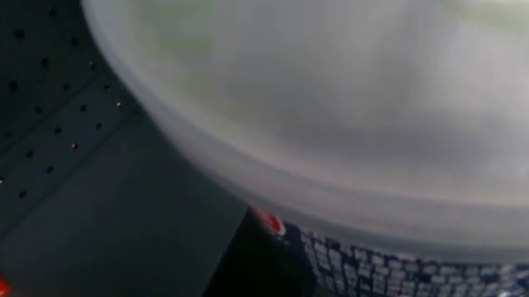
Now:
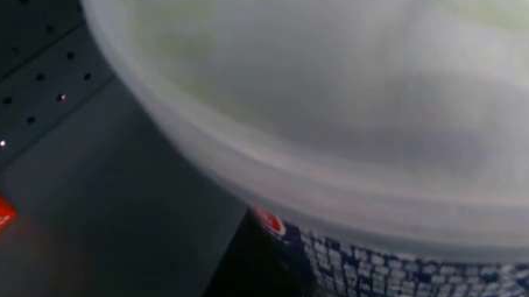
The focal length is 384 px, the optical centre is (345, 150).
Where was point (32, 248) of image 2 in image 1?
out of view
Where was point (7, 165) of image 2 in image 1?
[1, 241]
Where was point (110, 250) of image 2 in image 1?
out of view
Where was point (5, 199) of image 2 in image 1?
out of view
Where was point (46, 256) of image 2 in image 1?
out of view
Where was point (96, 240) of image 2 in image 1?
out of view
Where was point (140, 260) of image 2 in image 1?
out of view
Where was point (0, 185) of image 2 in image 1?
out of view
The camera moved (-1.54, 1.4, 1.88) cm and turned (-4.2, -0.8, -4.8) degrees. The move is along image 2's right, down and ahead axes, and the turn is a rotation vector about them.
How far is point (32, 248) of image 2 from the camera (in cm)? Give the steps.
Same point in image 1: out of view, so can't triangulate
Depth by eye ≈ 24.4 cm
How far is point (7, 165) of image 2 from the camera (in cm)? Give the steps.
Same point in image 1: (1, 241)
Lens distortion: small
Without the rotation = (1, 241) rotated by (4.2, 0.8, 4.8) degrees = (9, 183)
Parallax in y = 183 − 165 = 18 px
Pixels from centre = 183 − 150 = 33 px
Depth = (focal length × move down − pixels from centre × move ahead) / parallax = (384 × 1.4 − 33 × 1.88) / 18 = (537.6 − 62.04) / 18 = 475.56 / 18 = 26.4 cm
